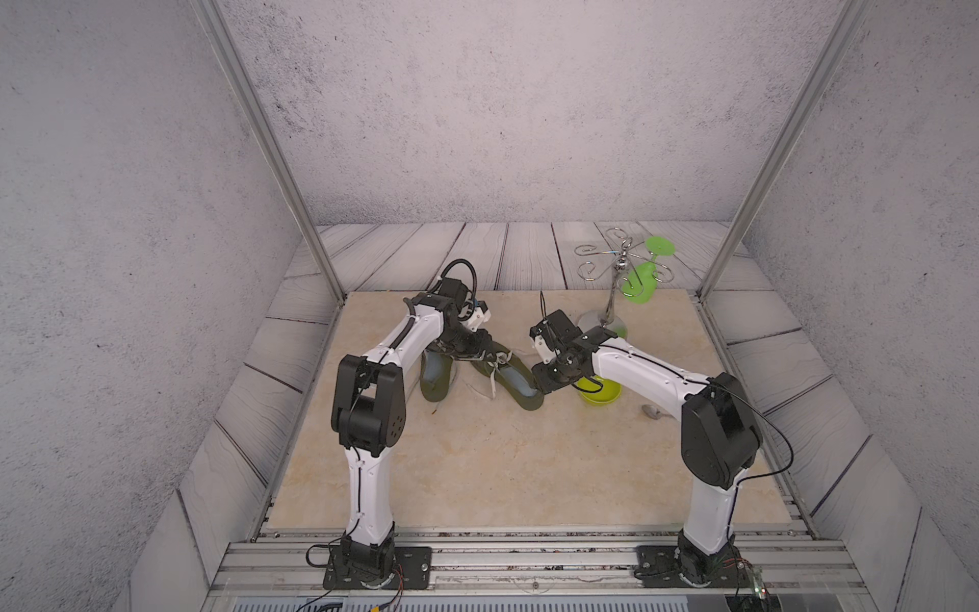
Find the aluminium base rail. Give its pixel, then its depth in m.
(507, 563), 0.759 m
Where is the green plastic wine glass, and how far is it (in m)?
(643, 288), 1.020 m
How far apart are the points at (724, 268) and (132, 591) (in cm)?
146.4
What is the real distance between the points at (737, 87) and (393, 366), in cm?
91.2
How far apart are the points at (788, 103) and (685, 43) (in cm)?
28.3
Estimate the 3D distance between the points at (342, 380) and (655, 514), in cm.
69.8
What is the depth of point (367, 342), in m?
1.12
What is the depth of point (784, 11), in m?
0.73
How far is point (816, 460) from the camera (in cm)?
84.1
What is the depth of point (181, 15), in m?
0.67
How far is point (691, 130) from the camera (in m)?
0.89
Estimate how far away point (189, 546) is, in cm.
67.9
